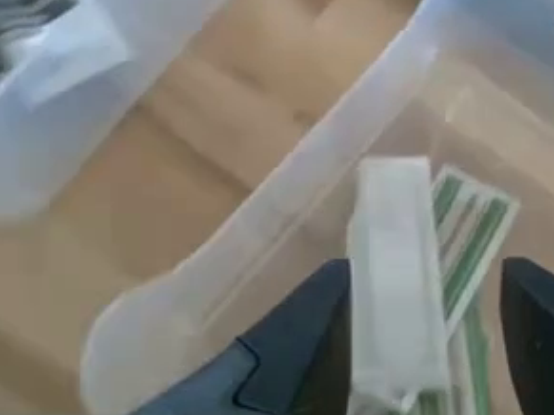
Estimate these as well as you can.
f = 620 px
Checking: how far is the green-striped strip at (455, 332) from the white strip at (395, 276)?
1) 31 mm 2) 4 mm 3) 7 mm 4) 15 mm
1
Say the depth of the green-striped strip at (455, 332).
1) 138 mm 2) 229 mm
2
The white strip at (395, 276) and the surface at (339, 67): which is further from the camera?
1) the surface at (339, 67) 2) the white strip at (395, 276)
1
